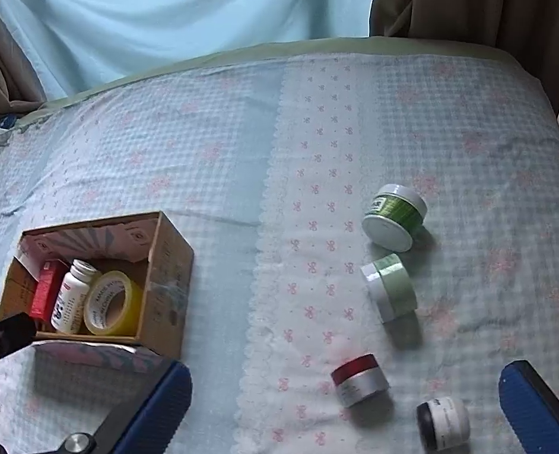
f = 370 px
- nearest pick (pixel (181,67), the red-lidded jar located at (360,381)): red-lidded jar located at (360,381)
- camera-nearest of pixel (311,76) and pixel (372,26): pixel (311,76)
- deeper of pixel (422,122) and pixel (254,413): pixel (422,122)
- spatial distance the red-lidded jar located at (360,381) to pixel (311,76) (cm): 57
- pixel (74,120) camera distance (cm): 84
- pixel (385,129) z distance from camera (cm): 56
